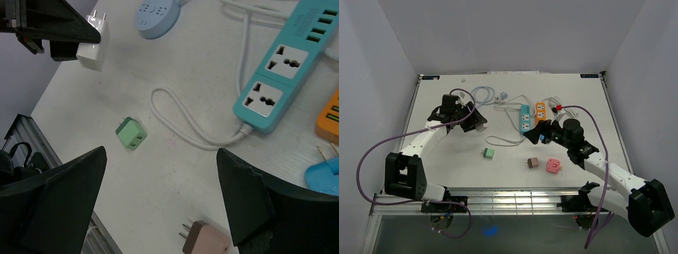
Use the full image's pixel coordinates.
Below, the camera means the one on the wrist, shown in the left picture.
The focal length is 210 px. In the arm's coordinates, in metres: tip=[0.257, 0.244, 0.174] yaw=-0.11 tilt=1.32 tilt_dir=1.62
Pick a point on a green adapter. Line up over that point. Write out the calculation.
Green adapter: at (131, 133)
Spot straight below the gripper: (228, 182)
Gap right in the image ≈ -0.150 m
Gap up in the image ≈ 0.087 m
Image right, in the arm's axes = (cos(yaw), sin(yaw)) = (cos(-0.11), sin(-0.11)) = (0.994, -0.110)
Image up, in the arm's axes = (-sin(yaw), cos(yaw)) = (0.110, 0.994)
Move = gap right * image right + gap up * image up = -0.150 * (0.994, -0.110) + 0.087 * (0.110, 0.994) = (-0.140, 0.103) m
New position = tip + move = (0.257, 0.244) + (-0.140, 0.103) = (0.117, 0.347) m
Distance to move = sqrt((-0.140)^2 + 0.103^2) = 0.174 m
Lined up to begin with (within 0.02 m)? 0.174 >= 0.02, so no
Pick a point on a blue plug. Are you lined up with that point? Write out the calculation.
Blue plug: at (331, 169)
Spot straight below the gripper: (228, 182)
Gap right in the image ≈ 0.112 m
Gap up in the image ≈ 0.001 m
Image right, in the arm's axes = (cos(yaw), sin(yaw)) = (cos(-0.11), sin(-0.11)) = (0.994, -0.110)
Image up, in the arm's axes = (-sin(yaw), cos(yaw)) = (0.110, 0.994)
Move = gap right * image right + gap up * image up = 0.112 * (0.994, -0.110) + 0.001 * (0.110, 0.994) = (0.111, -0.011) m
New position = tip + move = (0.257, 0.244) + (0.111, -0.011) = (0.368, 0.233) m
Distance to move = sqrt(0.111^2 + (-0.011)^2) = 0.112 m
Lined up (within 0.02 m)? 0.112 >= 0.02, so no
